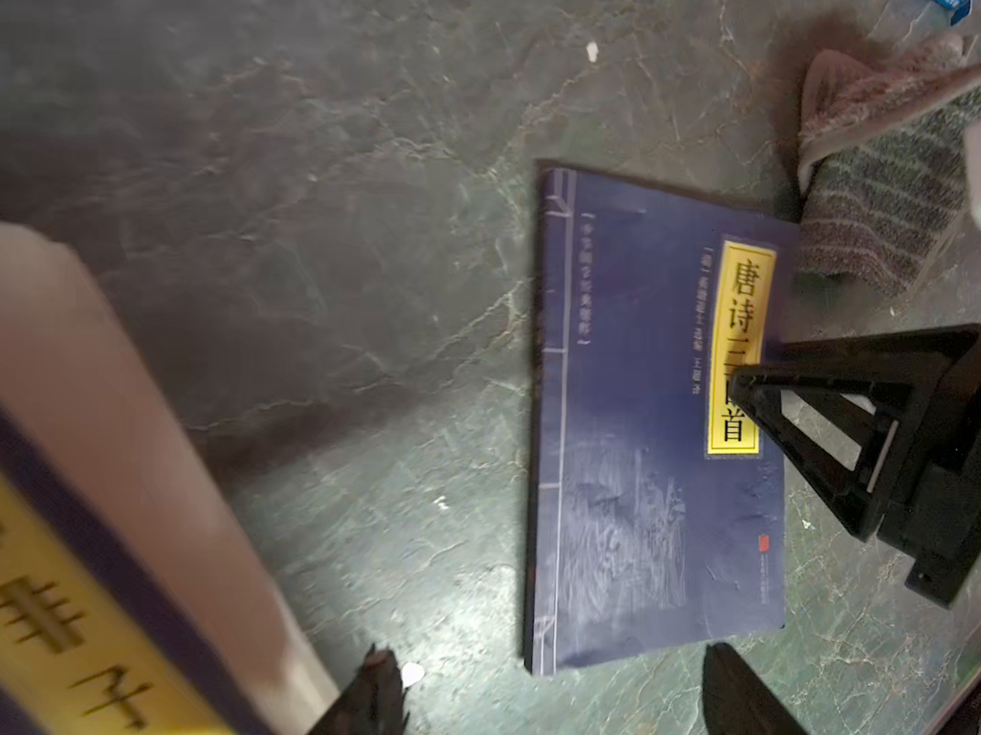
1. Placing a thin print of this photo face down on a lightbox and looking down through the paper, which side would the book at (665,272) appear on: right or left?
[A] left
[B] right
A
2. Which side of centre, left or right, is the only one the book is present in?
[A] left
[B] right
B
